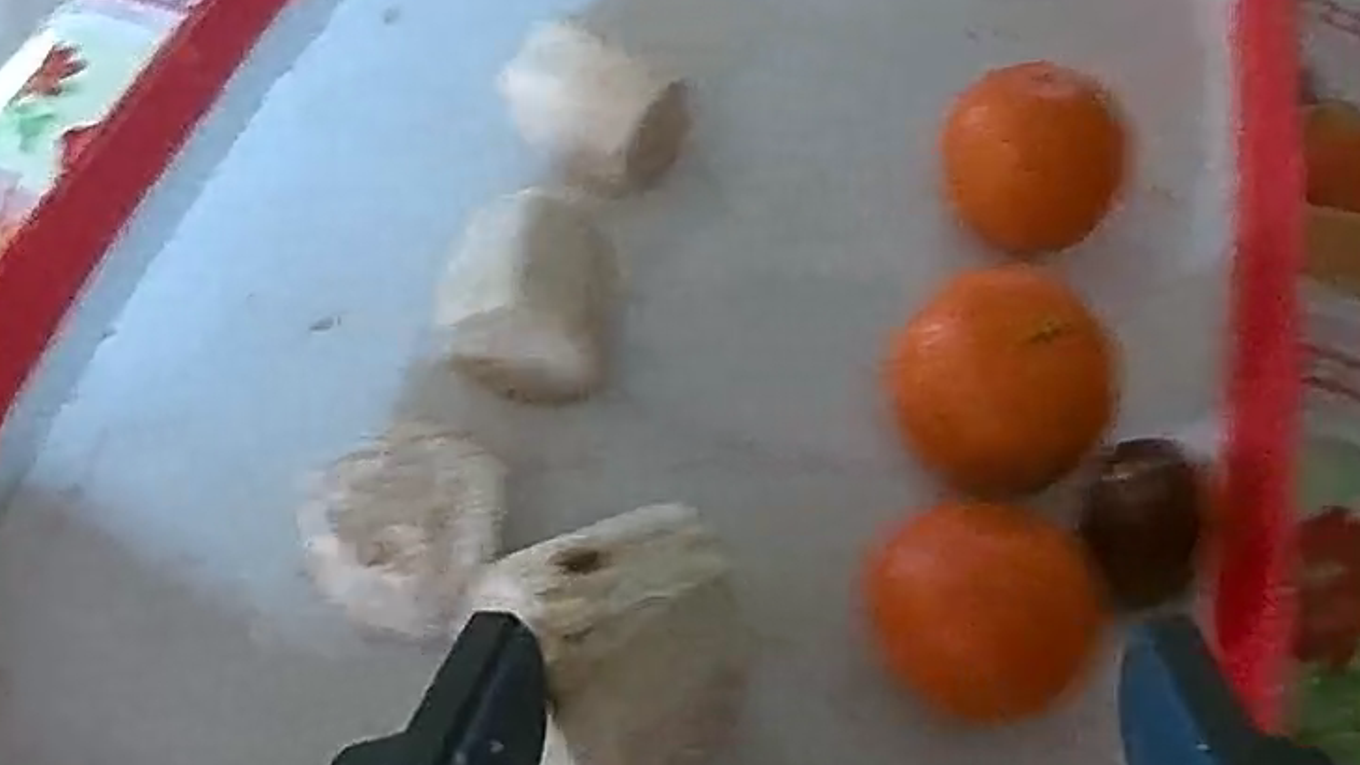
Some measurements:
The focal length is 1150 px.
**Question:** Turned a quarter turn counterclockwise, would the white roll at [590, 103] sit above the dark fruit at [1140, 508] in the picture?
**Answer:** no

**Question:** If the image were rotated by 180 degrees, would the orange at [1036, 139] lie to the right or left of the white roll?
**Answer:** left

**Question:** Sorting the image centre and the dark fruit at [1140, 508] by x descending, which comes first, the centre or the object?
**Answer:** the object

